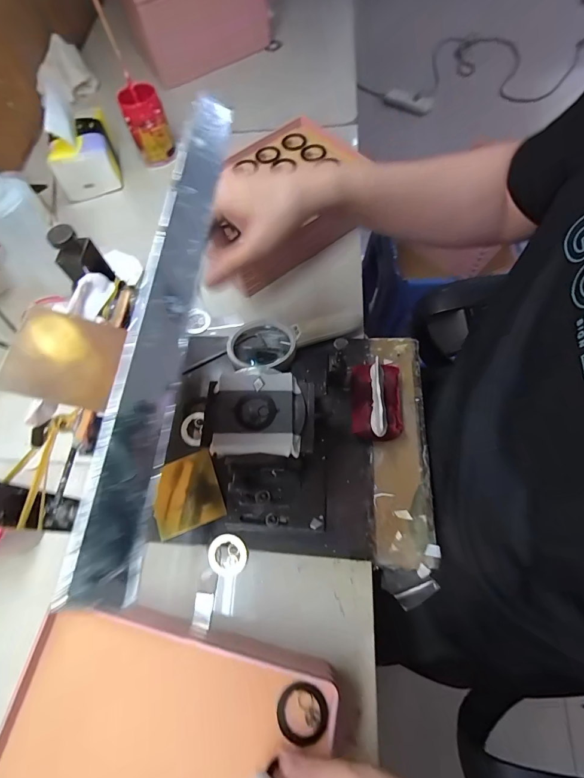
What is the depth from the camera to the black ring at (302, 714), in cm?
25.9
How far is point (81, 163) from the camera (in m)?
0.531
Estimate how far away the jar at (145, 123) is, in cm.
57.5
